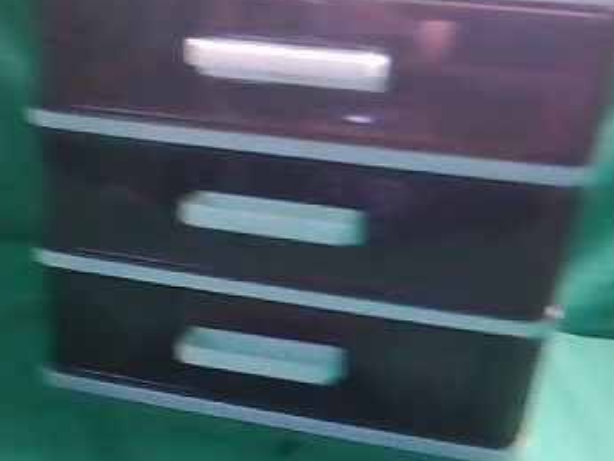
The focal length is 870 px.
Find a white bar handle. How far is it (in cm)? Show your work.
Pixel: (285, 66)
Endpoints: (182, 55), (389, 72)
Apparent span = sqrt((389 - 182)**2 + (72 - 55)**2) = 208 px
Real span ~ 10.8 cm
Distance from the camera = focal length * real span / apparent span = 870 * 10.8 / 208 = 45.2 cm
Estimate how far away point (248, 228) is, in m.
0.48
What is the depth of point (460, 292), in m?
0.47
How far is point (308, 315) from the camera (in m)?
0.49
